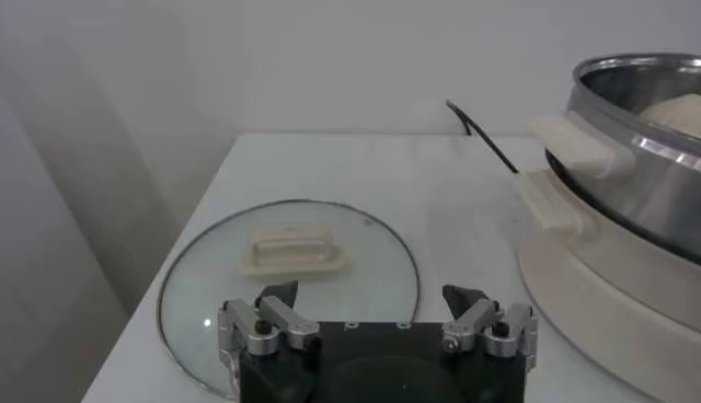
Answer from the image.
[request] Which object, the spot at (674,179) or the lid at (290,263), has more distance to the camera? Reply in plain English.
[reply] Ranking the spot at (674,179) and the lid at (290,263) by depth, the farther comes out as the lid at (290,263).
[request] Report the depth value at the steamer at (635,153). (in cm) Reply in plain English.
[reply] Relative to the camera, the steamer at (635,153) sits at a depth of 24.7 cm.
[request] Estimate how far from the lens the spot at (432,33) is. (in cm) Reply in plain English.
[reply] The distance between the lens and the spot at (432,33) is 59.4 cm.
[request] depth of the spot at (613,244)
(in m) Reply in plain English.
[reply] The spot at (613,244) sits 0.278 m from the camera.
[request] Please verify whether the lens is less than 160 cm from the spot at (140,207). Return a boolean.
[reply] True
